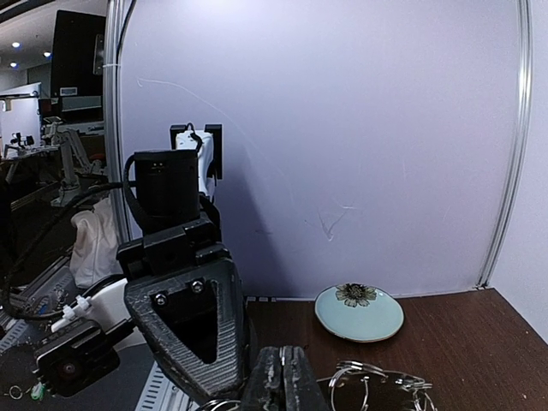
Between the pale blue dish located at column 360, row 312 and pixel column 82, row 354, which is further from where the shot was taken? the pale blue dish located at column 360, row 312
Estimate how far the pale blue dish located at column 360, row 312 lies from pixel column 516, row 251 in the physical scene. No need to be exact. 480 mm
Any idea how far pixel column 247, row 235 is from pixel column 155, row 98? No need to be exact. 378 mm
Q: distance between pixel column 514, row 157 and pixel column 408, row 272? No need to be exact. 437 mm
Camera distance of pixel column 247, row 235? No need to be exact. 676 mm
Depth of pixel column 155, row 98 from the viewer? No need to be exact. 568 mm
